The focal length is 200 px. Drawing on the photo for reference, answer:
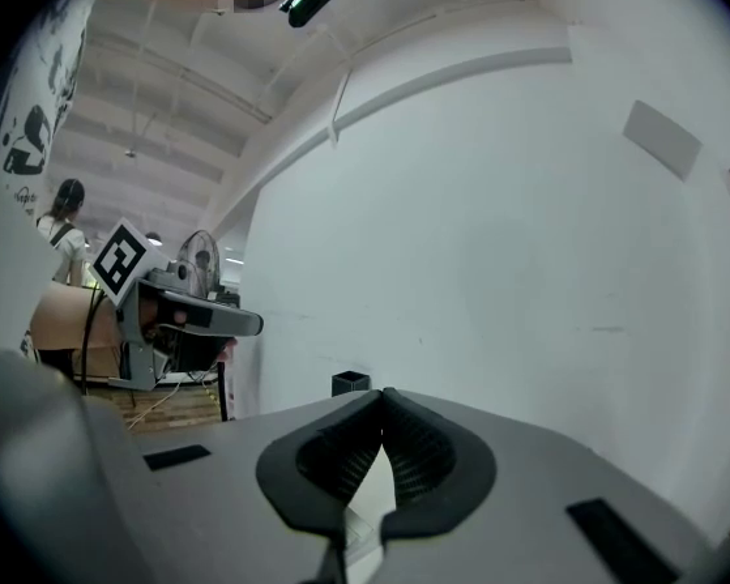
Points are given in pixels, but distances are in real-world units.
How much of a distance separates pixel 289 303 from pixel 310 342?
0.933 feet

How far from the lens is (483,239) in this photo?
50.1cm

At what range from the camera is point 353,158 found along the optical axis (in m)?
0.935

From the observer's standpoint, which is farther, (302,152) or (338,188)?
(302,152)

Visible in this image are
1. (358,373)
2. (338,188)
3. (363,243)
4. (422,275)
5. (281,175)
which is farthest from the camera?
(281,175)

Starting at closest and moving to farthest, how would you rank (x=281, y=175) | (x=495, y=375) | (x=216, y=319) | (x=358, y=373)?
(x=216, y=319) < (x=495, y=375) < (x=358, y=373) < (x=281, y=175)

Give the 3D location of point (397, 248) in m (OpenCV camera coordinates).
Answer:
(0.115, -0.153, 0.680)

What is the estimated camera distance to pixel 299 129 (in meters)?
1.383

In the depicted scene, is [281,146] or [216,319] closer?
[216,319]

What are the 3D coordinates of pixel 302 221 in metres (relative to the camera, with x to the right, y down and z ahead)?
(-0.376, -0.417, 1.117)

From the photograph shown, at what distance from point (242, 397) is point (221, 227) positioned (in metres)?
2.794

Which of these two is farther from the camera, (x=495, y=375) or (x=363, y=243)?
(x=363, y=243)

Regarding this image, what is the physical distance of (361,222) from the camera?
81.1 centimetres

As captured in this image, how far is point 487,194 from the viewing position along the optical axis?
0.505 metres

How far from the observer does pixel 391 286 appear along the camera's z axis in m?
0.673

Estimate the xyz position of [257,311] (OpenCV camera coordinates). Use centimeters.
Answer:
(-75.7, 13.9, 131.5)

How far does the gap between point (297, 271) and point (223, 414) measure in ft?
3.395

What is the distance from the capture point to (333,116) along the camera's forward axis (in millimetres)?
1050

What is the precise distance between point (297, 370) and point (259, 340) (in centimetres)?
49.2

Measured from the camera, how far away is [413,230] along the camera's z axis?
651 mm

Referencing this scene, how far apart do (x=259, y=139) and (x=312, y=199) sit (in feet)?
8.194

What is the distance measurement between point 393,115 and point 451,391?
49.19 inches

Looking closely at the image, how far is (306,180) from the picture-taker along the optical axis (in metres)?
1.198
